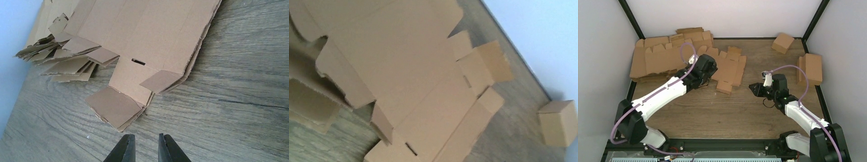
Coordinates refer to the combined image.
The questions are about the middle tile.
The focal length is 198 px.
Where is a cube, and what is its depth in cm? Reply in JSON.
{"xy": [560, 123], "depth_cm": 52.4}
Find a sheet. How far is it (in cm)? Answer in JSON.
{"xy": [421, 118], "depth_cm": 31.3}
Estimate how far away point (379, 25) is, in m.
0.26
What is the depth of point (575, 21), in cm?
42.2
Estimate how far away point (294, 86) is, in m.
0.19
